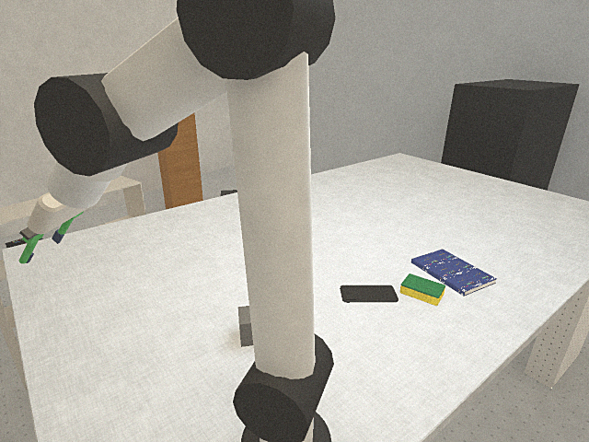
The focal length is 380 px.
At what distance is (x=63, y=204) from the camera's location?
518mm

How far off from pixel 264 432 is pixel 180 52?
46.9 centimetres

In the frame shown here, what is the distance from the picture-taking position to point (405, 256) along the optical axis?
1171 mm

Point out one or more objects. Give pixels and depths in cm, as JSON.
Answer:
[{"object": "phone", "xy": [368, 294], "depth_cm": 97.8}, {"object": "sponge", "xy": [422, 289], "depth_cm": 96.2}, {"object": "book", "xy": [454, 272], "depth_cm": 106.7}]

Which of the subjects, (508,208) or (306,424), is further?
(508,208)

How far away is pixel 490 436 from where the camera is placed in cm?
155.4

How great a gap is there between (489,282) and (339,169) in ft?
3.563

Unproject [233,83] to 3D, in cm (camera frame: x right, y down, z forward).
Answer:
(-5.7, -12.8, 35.3)

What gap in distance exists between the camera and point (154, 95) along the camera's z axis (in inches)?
15.14

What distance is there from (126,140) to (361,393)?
0.589 meters

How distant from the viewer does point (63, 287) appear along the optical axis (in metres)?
1.006

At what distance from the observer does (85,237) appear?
1.268m

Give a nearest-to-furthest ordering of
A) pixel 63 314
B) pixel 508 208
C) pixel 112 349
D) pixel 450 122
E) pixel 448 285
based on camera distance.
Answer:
pixel 112 349 < pixel 63 314 < pixel 448 285 < pixel 508 208 < pixel 450 122

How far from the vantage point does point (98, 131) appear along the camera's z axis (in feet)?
1.315

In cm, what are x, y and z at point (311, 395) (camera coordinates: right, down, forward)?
(2.2, 22.4, 49.0)

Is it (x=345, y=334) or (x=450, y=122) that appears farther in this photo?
(x=450, y=122)

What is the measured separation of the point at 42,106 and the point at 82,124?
55 millimetres

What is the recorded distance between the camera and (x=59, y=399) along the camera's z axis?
692 mm
